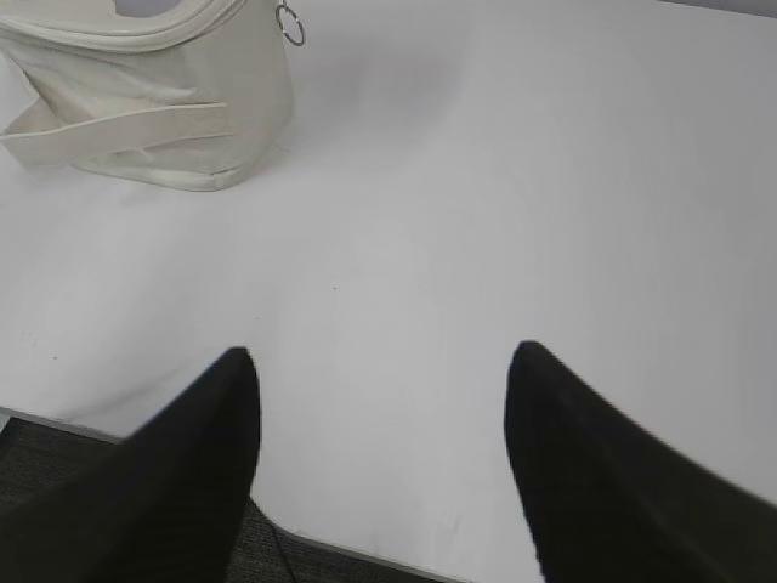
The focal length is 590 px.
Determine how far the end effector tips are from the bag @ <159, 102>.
330mm.
